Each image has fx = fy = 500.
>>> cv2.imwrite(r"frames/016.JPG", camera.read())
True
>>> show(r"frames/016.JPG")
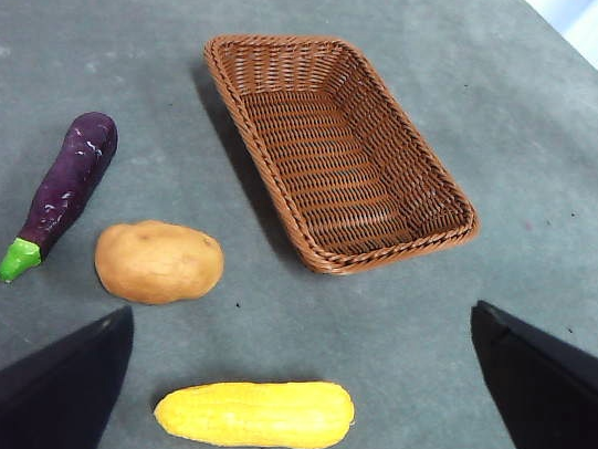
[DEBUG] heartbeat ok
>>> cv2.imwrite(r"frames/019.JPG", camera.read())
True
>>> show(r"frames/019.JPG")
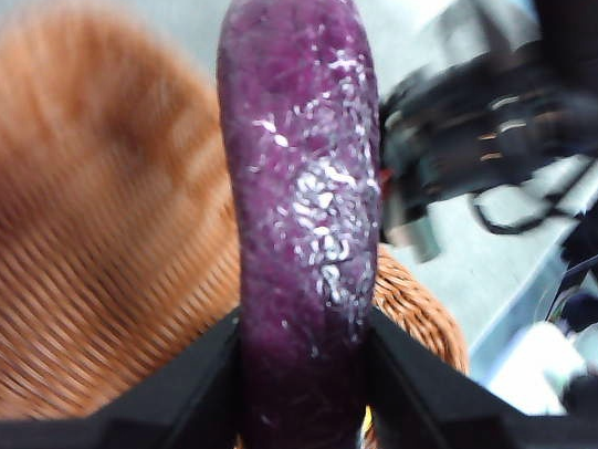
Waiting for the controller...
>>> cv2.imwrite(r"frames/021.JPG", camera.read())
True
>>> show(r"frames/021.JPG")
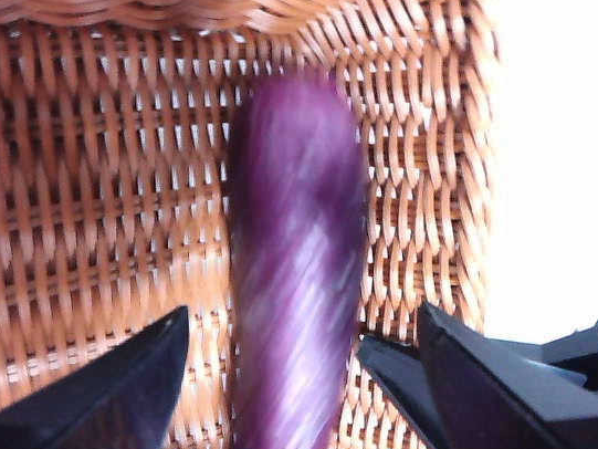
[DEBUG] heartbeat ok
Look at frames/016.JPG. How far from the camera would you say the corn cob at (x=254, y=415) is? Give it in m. Estimated at 0.327 metres.
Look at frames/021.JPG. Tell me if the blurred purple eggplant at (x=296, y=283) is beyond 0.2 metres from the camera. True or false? False.
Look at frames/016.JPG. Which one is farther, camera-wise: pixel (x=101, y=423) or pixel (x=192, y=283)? Pixel (x=192, y=283) is the more distant one.
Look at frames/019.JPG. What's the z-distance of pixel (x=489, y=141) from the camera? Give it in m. About 0.244 metres from the camera.
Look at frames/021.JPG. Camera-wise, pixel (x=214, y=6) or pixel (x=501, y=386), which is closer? Pixel (x=501, y=386) is closer to the camera.
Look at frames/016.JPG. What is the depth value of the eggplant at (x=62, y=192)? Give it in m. I'd estimate 0.386 metres.
